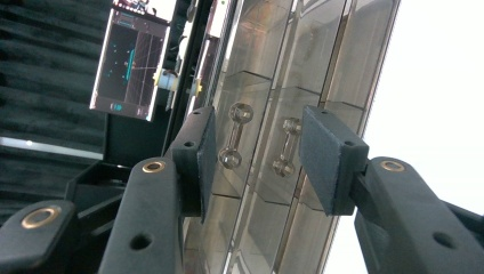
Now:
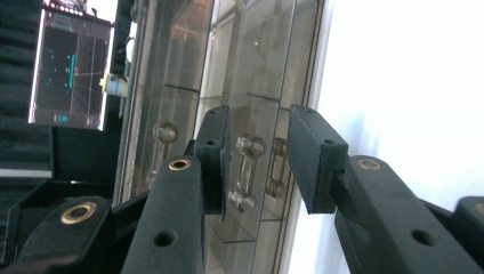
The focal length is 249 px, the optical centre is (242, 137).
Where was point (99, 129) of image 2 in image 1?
[147, 120]
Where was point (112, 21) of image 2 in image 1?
[169, 20]
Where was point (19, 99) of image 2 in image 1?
[84, 87]
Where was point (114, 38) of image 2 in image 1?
[169, 36]
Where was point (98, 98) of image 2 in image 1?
[149, 91]
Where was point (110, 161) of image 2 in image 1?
[153, 150]
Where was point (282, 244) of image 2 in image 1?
[331, 237]
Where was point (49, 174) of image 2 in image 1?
[101, 156]
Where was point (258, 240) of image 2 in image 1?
[309, 227]
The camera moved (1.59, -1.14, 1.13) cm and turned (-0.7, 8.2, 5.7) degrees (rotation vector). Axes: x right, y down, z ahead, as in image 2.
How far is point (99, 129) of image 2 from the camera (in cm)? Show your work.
Same point in image 1: (147, 120)
Lens distortion: small
Corrected for the turn = (147, 120) rotated by (0.7, -8.2, -5.7) degrees = (102, 128)
Parallax in x = 102 − 99 = 3 px, too small to triangulate
Depth by eye ≈ 132.6 cm
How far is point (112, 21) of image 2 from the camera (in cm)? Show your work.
Same point in image 1: (169, 20)
Lens distortion: small
Corrected for the turn = (169, 20) rotated by (0.7, -8.2, -5.7) degrees = (115, 19)
Parallax in x = 115 − 112 = 3 px, too small to triangulate
Depth by eye ≈ 140.7 cm
